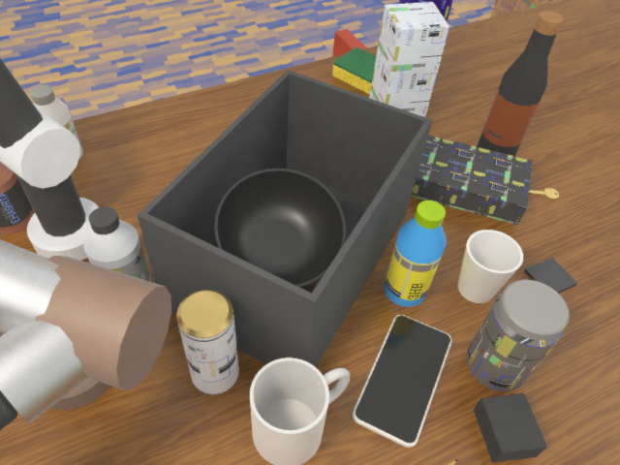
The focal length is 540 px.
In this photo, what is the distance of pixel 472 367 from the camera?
0.620 meters

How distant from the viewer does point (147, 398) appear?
0.588 m

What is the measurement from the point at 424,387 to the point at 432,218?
0.188m

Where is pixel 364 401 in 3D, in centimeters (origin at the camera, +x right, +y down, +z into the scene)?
(5.9, 18.3, 59.3)

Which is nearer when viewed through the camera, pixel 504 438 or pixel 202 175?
pixel 504 438

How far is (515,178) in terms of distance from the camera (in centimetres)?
79.3

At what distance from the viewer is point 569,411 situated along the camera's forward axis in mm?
610

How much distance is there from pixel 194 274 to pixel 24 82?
2347mm

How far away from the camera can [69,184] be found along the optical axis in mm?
645

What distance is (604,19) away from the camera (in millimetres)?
1189

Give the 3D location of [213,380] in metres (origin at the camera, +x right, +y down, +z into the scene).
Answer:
(-0.100, 0.154, 0.563)

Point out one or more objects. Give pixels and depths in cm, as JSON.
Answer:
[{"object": "box", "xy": [474, 179], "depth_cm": 78.7}, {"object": "mug", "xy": [292, 408], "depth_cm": 58.7}]

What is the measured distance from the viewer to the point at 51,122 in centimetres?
58.1

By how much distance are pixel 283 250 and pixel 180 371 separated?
180mm

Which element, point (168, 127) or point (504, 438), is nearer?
point (504, 438)

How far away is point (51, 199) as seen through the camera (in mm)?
633

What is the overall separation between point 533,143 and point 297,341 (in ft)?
1.903
